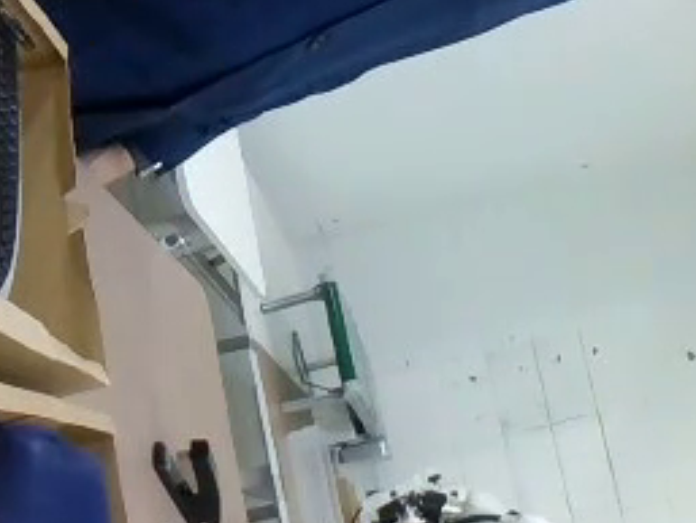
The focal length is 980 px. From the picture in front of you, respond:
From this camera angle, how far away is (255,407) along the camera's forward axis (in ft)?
6.959

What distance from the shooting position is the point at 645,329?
3606 mm

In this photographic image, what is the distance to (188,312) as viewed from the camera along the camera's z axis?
3.845 feet

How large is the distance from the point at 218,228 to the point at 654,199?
2.576 meters

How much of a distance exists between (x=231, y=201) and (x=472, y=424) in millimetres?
2073

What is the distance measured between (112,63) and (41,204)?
0.240 metres

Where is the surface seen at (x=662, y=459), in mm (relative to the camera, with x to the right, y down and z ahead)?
(1153, 714, 3431)

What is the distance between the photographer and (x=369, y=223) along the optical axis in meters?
3.896

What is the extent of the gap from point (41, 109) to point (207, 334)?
657 mm

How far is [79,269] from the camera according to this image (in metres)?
0.590

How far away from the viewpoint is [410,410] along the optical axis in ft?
11.946

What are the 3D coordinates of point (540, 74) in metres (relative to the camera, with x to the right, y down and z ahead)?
(0.640, -0.636, 3.237)

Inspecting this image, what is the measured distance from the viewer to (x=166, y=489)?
909mm

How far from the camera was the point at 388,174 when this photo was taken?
3.684m

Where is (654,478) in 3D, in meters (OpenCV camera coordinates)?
(1.119, 0.781, 3.411)

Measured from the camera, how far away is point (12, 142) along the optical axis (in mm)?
493

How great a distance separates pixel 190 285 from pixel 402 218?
2696 mm
